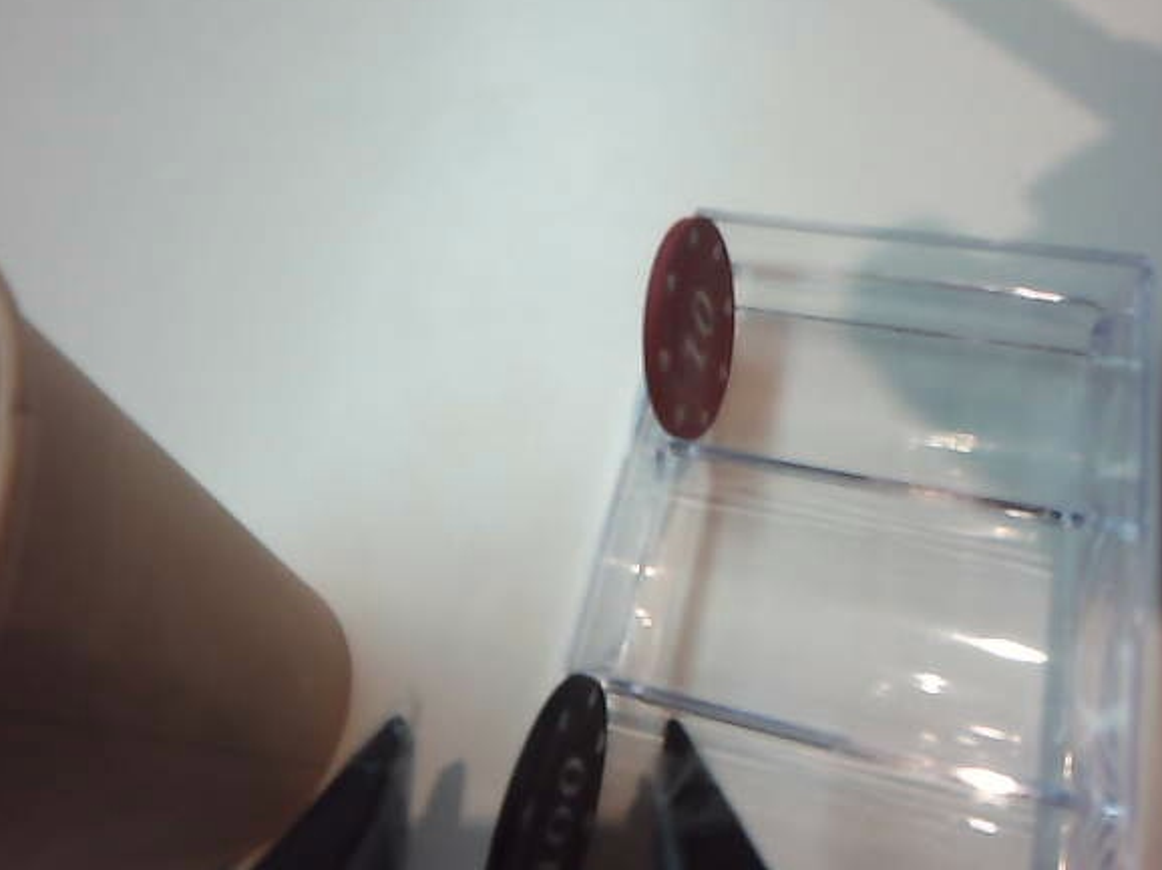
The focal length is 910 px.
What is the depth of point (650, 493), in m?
0.166
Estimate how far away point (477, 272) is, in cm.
19.6
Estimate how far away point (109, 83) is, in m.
0.245
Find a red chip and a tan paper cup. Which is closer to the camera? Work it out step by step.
Red chip: at (690, 308), depth: about 15.0 cm
Tan paper cup: at (153, 674), depth: about 9.7 cm
Depths: 9.7 < 15.0
Closer: tan paper cup
